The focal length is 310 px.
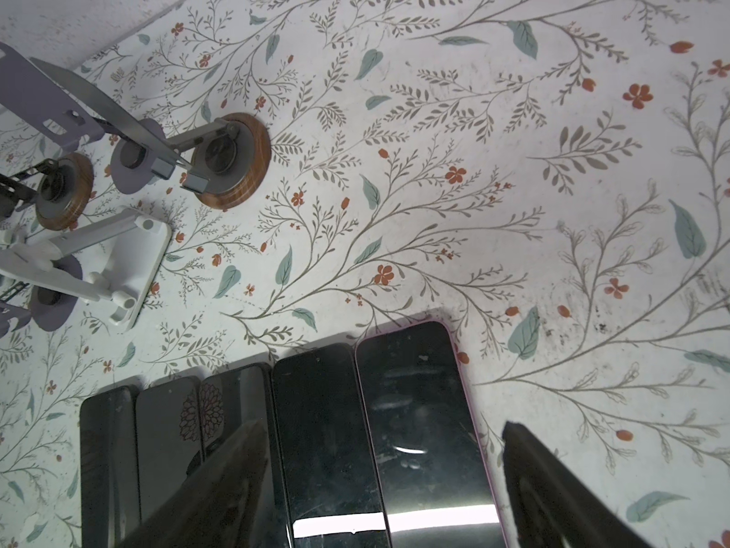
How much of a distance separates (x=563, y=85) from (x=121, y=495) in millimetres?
477

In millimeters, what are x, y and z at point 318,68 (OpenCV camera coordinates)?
(-44, -186, 293)

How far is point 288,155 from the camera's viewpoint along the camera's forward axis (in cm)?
28.9

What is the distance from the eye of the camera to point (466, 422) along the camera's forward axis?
0.19 metres

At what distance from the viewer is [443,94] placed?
9.58 inches

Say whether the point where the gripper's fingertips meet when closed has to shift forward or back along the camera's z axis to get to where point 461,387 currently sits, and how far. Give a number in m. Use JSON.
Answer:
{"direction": "forward", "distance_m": 0.102}

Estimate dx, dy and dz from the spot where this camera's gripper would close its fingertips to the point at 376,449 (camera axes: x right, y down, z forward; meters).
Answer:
(0.003, 0.064, 0.117)

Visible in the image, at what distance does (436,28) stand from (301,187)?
0.17 metres

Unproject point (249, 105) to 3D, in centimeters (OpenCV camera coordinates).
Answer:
(-11.8, -16.2, 31.9)

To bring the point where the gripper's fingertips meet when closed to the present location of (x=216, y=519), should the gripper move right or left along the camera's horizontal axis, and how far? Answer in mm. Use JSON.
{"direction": "left", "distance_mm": 39}

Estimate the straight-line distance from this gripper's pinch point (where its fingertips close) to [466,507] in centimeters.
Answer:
14.1

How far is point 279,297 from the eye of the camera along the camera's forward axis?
269 mm

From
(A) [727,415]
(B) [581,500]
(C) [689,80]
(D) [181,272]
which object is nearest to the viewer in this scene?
(B) [581,500]

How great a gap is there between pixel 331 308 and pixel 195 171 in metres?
0.16

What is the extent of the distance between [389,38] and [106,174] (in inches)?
14.10

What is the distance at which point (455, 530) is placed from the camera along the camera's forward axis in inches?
7.48

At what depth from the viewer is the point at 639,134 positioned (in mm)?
188

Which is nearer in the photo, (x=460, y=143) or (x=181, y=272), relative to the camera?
(x=460, y=143)

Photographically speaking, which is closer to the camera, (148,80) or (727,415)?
(727,415)

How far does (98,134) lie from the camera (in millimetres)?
308

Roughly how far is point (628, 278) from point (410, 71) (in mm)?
221

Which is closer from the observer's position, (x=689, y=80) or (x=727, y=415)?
(x=727, y=415)

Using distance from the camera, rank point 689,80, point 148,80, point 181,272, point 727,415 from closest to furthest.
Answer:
point 727,415 → point 689,80 → point 181,272 → point 148,80

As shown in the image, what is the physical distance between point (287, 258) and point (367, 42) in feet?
0.66

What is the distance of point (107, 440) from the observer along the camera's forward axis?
0.985ft

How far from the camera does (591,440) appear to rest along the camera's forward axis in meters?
0.17

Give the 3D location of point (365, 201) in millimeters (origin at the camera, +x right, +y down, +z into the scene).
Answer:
(1, -56, 253)
